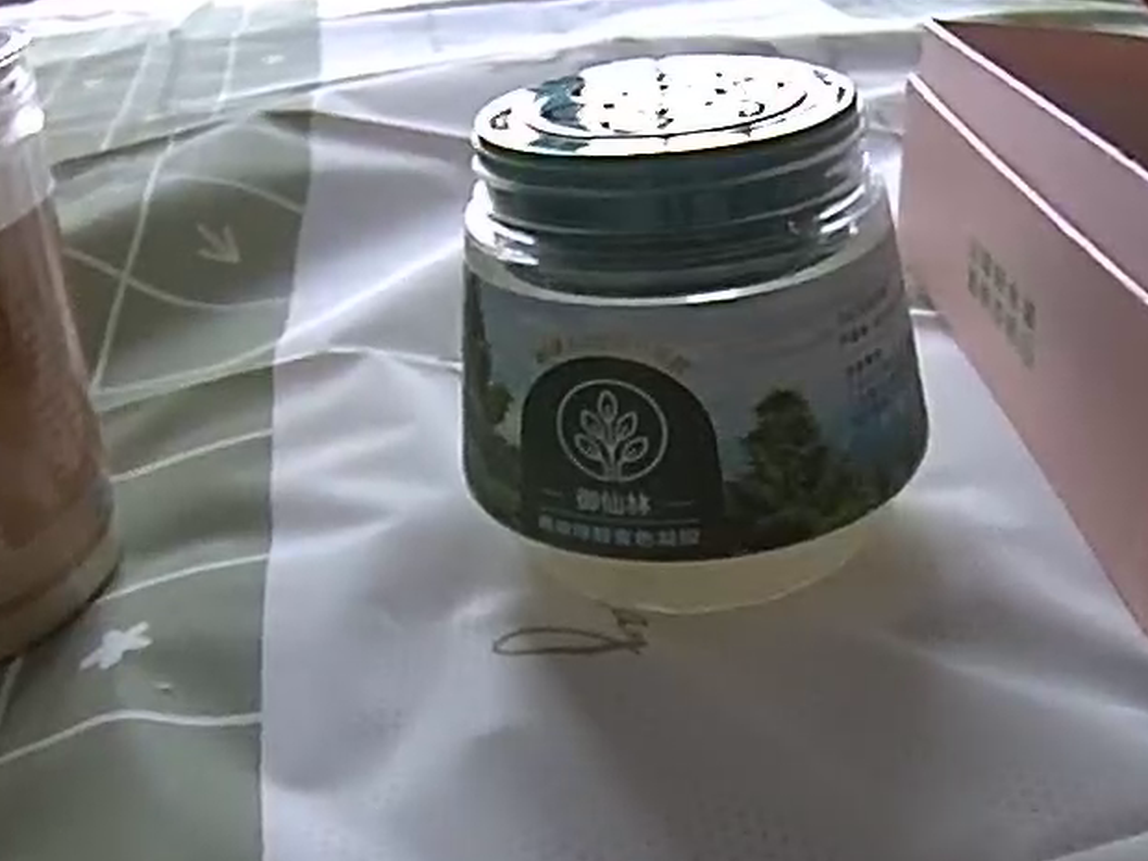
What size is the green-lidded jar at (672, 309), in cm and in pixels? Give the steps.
Actual size ≈ 7.4 cm
Opposite edges: (461, 330), (903, 288)
Size in the image = √((903 − 461)² + (330 − 288)²) = 444 px
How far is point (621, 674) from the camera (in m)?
0.216
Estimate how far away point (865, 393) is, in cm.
22.4
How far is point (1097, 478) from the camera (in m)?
0.243
